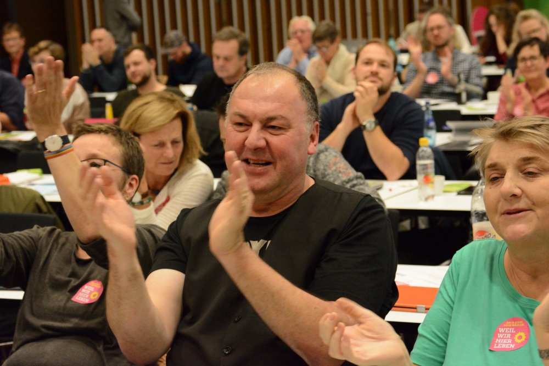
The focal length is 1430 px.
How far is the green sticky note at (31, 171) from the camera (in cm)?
924.3
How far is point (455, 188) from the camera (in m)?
7.584
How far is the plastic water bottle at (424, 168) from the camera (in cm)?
737.9
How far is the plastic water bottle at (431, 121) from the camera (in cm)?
1010.7
